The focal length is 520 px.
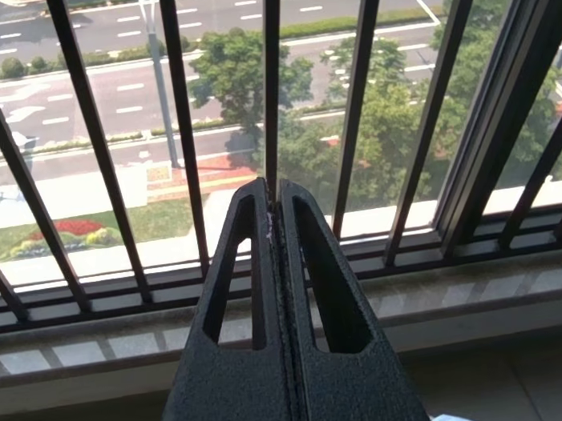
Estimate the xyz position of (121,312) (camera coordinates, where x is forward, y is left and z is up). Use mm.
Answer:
(1084, 346, -219)

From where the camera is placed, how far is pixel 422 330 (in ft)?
4.05

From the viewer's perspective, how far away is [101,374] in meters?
1.10

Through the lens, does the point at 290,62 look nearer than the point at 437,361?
Yes

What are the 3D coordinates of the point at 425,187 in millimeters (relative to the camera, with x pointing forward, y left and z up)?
(1079, -283, 47)

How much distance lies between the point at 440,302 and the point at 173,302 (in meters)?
0.58

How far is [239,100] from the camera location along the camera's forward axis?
2.647ft

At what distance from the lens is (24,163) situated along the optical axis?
31.29 inches

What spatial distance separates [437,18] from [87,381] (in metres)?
0.99

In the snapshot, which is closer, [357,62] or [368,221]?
[357,62]

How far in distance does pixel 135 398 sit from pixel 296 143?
0.77 metres

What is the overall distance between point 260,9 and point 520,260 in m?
0.88

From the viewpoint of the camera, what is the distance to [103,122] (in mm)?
778

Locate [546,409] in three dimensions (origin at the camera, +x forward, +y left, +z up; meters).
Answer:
(1.308, -0.629, -0.478)

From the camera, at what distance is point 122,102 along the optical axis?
76.2 cm

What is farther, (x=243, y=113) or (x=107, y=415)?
(x=107, y=415)

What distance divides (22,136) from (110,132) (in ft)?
0.44

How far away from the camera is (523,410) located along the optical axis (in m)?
1.31

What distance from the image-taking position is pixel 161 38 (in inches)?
27.85

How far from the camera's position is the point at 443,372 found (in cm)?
136.6

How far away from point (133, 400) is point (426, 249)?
0.79 meters
